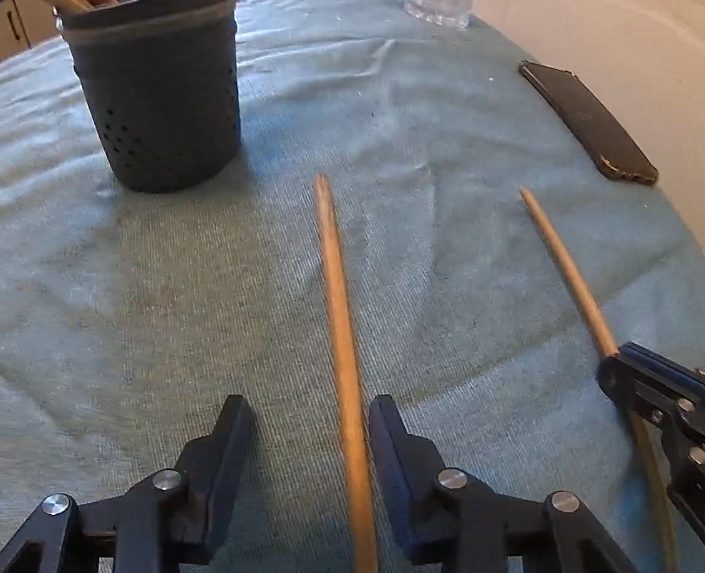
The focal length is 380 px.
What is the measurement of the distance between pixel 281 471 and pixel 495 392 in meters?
0.09

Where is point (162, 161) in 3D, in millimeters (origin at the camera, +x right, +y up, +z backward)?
(-85, 58, -154)

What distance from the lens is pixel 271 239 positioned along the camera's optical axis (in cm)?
16.3

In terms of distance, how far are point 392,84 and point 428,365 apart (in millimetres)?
206

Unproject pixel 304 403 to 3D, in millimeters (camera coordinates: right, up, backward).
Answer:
(-16, -40, -128)

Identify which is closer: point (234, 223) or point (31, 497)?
point (31, 497)

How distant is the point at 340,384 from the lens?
12.9 cm

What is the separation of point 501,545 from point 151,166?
0.614ft

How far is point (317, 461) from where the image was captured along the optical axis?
11.7 centimetres

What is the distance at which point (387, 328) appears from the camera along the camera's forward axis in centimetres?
14.8

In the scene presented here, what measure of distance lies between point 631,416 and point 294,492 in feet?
0.50

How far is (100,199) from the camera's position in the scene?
163mm

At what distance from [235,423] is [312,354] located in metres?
0.04

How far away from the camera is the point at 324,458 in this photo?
0.12 metres

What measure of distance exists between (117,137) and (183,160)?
0.111ft

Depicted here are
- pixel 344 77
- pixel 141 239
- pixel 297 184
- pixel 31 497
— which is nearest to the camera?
pixel 31 497

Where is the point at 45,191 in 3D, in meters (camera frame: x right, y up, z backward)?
(-0.173, 0.058, -0.163)

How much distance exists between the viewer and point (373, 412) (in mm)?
116

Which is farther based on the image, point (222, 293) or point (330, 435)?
point (222, 293)

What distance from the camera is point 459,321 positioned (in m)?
0.15

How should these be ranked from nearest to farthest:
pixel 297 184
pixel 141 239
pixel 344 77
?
pixel 141 239 < pixel 297 184 < pixel 344 77

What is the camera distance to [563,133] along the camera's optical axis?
0.26 m

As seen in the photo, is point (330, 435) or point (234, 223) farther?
point (234, 223)
